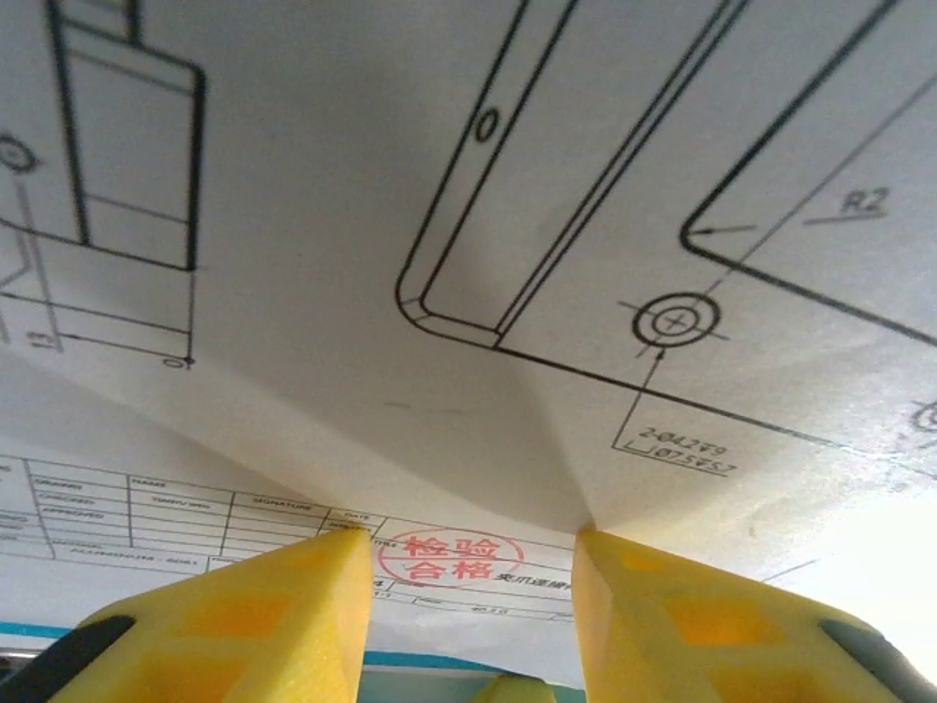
[request] Between the red stamp near column 447, row 557 and the printed file near column 441, row 220, which lies closer to the gripper fingers?
[reply] the red stamp
